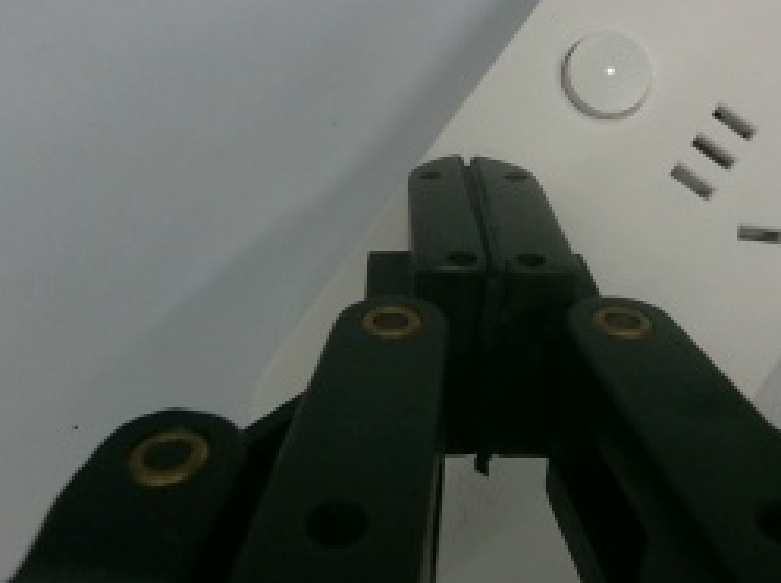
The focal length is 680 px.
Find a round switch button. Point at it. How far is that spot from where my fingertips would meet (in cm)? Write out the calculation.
Where the fingertips would meet: pixel (481, 260), depth ≈ 11.2 cm
Round switch button: pixel (603, 76), depth ≈ 11.5 cm
Ahead = object depth − fingertip depth = 11.5 − 11.2 = 0.3 cm
Right of the fingertips ≈ 2.1 cm
Down from the fingertips ≈ -3.1 cm
Total distance = √(ahead² + right² + down²) = √(0.3² + 2.1² + (-3.1)²) = 3.8 cm
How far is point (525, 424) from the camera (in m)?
0.086
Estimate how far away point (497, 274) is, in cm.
8.4
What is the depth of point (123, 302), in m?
0.143
